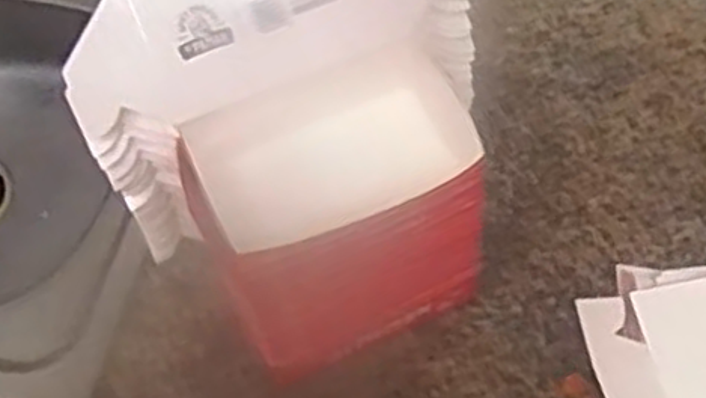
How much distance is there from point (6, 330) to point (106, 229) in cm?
12.7

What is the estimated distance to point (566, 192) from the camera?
88.9 cm

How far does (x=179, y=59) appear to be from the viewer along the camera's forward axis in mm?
662

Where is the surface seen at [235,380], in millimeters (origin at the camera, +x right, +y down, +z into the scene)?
(-99, 152, 828)

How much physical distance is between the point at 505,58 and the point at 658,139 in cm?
17.0

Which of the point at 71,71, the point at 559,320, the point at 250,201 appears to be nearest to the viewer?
the point at 71,71

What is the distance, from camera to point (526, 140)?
0.919 m

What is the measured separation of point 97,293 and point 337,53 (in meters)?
0.359

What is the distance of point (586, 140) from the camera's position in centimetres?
91.6

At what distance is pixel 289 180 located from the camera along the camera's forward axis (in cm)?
73.6

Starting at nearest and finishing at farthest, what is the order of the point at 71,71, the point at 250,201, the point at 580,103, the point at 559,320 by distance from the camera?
the point at 71,71 < the point at 250,201 < the point at 559,320 < the point at 580,103

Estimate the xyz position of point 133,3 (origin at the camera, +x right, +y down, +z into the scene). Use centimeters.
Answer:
(-14.7, -13.0, 64.7)

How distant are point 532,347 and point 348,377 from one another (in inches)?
6.14

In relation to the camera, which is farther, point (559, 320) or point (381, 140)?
point (559, 320)

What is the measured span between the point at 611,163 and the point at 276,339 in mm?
366

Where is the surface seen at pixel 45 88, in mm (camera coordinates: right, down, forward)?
(-369, -133, 1169)

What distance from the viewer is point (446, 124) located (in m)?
0.747

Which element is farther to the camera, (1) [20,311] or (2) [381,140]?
(1) [20,311]

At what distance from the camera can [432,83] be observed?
72.9 cm

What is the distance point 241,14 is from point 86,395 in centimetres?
37.2

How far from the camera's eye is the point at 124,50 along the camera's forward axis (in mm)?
656

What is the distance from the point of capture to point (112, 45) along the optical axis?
0.653m

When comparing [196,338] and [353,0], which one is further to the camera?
[196,338]
